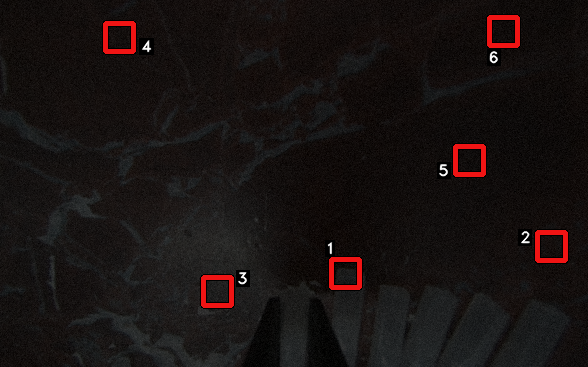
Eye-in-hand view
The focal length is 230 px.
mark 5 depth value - 85 millimeters
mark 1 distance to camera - 98 millimeters
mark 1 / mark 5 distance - 63 millimeters
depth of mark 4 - 82 millimeters
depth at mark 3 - 110 millimeters
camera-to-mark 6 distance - 73 millimeters
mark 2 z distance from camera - 92 millimeters
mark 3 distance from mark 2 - 142 millimeters
